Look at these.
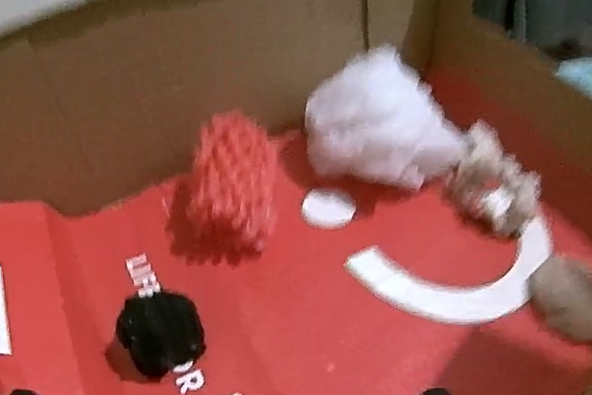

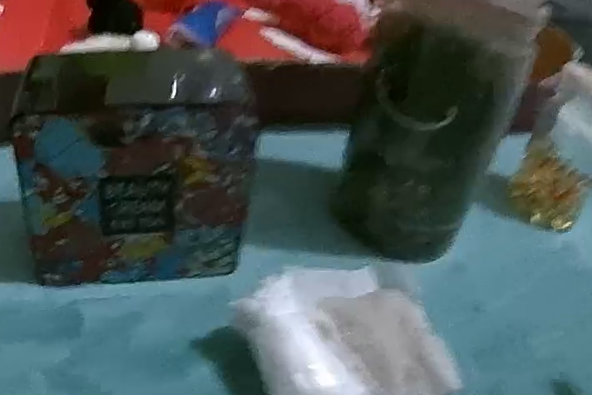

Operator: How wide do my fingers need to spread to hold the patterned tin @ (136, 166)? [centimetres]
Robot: 6.6cm
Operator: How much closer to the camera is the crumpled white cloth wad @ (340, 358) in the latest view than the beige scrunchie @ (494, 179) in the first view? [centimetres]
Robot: 13.2cm
